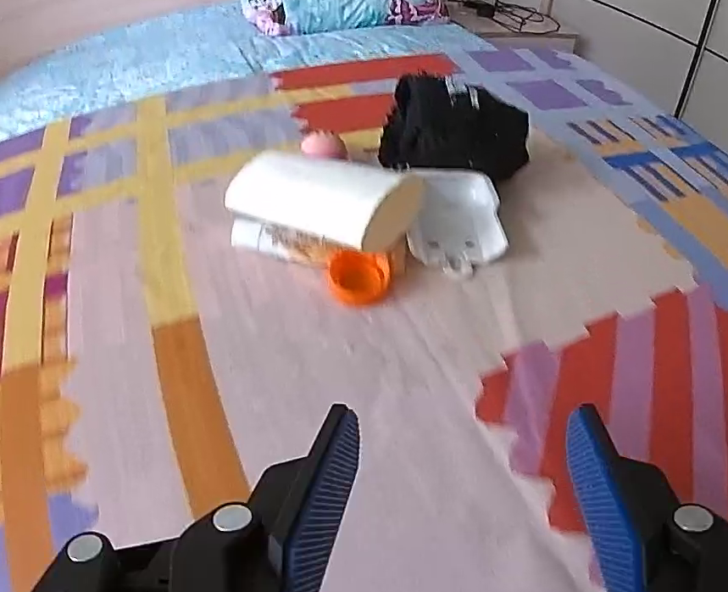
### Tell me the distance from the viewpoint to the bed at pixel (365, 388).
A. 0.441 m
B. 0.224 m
B. 0.224 m

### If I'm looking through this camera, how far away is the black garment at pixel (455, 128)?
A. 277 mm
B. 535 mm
A. 277 mm

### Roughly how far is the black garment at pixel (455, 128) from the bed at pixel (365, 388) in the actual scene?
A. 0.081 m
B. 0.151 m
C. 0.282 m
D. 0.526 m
B. 0.151 m

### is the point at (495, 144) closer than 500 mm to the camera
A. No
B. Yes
B. Yes

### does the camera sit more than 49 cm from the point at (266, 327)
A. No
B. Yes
A. No

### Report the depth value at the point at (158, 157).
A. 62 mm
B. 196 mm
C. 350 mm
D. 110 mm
C. 350 mm

